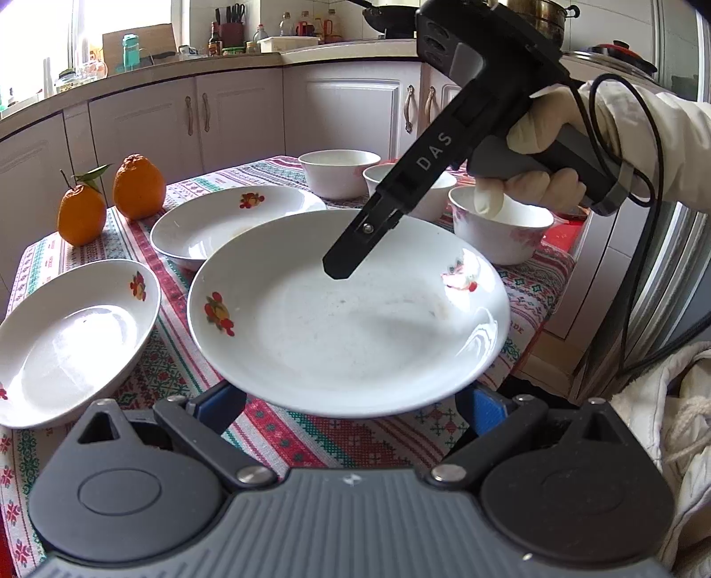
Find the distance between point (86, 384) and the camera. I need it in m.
It's about 0.165 m away.

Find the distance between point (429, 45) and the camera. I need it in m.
It's about 0.170 m away.

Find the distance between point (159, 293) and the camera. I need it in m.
It's about 0.203 m away.

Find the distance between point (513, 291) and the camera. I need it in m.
It's about 0.270 m away.

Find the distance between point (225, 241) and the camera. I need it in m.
It's about 0.336 m away.

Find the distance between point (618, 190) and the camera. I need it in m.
It's about 0.161 m away.

